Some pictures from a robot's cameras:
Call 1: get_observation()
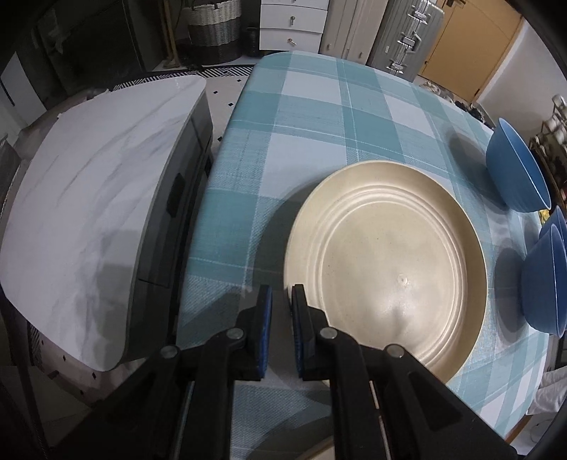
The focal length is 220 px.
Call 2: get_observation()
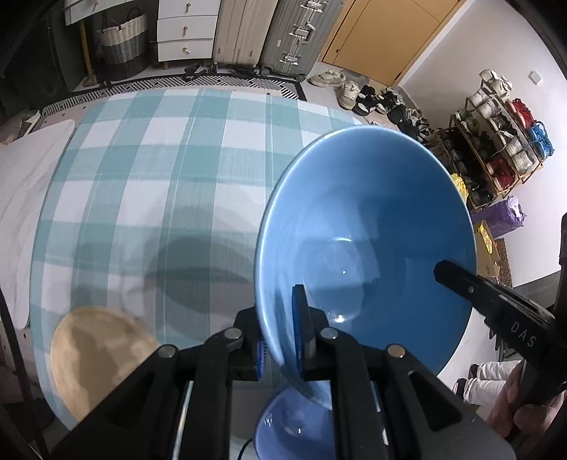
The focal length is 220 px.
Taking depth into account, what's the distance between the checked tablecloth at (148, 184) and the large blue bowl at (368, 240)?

about 30.9 cm

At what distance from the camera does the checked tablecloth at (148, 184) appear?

about 28.1 cm

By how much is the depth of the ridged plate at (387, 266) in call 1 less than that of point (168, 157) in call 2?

15.0 cm

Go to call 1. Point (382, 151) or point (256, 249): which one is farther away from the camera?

point (382, 151)

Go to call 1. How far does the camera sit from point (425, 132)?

about 23.3 cm

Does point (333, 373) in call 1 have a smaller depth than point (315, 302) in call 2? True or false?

true

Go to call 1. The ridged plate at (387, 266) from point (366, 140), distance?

about 14.0 cm

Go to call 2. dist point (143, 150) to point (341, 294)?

about 36.7 cm

